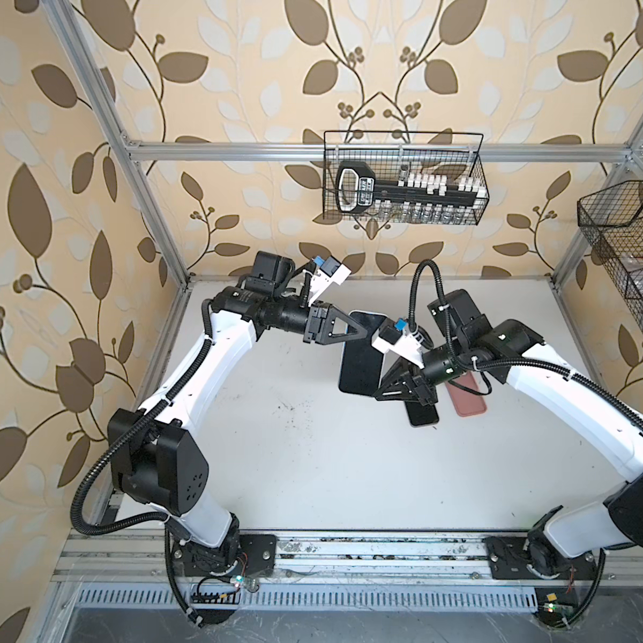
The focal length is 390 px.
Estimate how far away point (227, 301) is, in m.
0.580
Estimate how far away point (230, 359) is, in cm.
53.5
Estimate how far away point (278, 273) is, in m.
0.649
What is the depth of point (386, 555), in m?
0.767
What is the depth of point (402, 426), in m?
0.923
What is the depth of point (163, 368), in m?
1.055
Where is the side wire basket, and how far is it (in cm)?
(640, 233), 87.8 cm
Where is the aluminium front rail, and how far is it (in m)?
(410, 565), 0.748 m
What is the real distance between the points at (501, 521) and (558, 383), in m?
0.467
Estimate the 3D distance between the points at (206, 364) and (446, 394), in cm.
65.3
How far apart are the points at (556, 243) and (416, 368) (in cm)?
79.4
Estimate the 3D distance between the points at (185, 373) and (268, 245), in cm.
73.6
